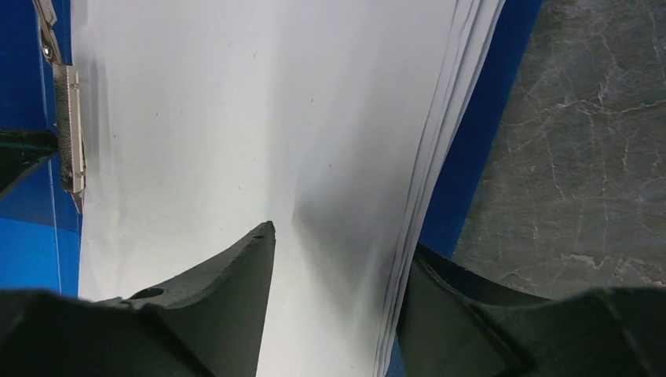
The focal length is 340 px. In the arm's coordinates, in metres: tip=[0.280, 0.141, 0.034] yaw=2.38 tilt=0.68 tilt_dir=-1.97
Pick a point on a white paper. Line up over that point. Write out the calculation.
White paper: at (269, 104)
Going straight down, the gripper lands at: (340, 214)
Offset right in the image ≈ -0.036 m
Offset up in the image ≈ 0.052 m
Image right, in the arm's axes = (cos(yaw), sin(yaw)) = (cos(2.38), sin(2.38)) = (-0.724, 0.690)
Image up, in the arm's axes = (-sin(yaw), cos(yaw)) = (-0.690, -0.724)
Move = offset right × image right + offset up × image up = -0.036 × (-0.724, 0.690) + 0.052 × (-0.690, -0.724) = (-0.010, -0.062) m
New position = tip + move = (0.280, 0.141) + (-0.010, -0.062) = (0.270, 0.079) m
Distance to move = √((-0.010)² + (-0.062)²) = 0.063 m
Lined up before moving (within 0.02 m)? 0.063 ≥ 0.02, so no
